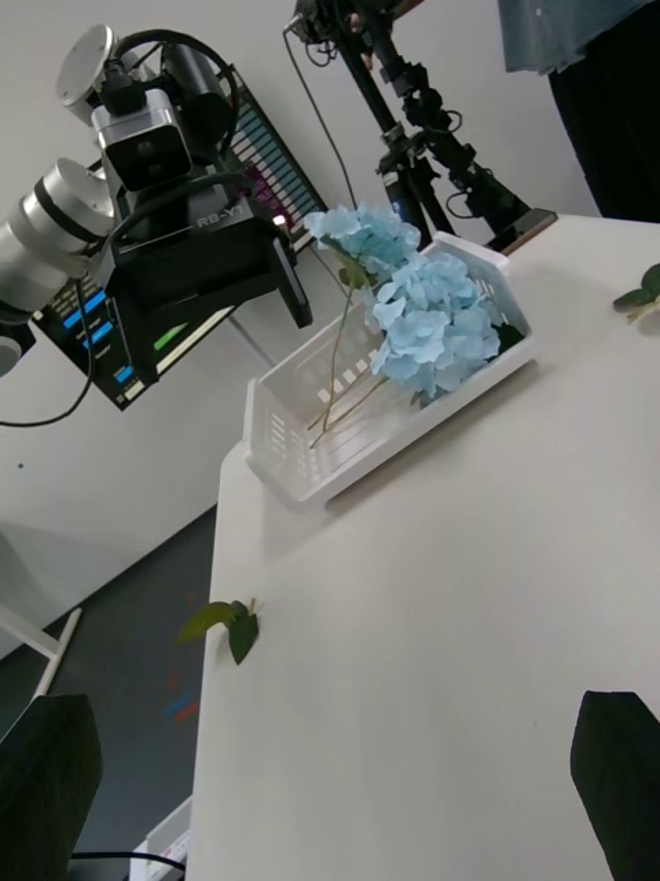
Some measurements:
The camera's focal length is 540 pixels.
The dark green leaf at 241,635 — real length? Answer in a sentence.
Measured end to end, the dark green leaf at 241,635 is approximately 45 mm.
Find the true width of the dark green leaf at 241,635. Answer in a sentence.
The dark green leaf at 241,635 is roughly 29 mm across.
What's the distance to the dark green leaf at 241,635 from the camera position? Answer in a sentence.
Measured from the camera, the dark green leaf at 241,635 is 580 mm away.
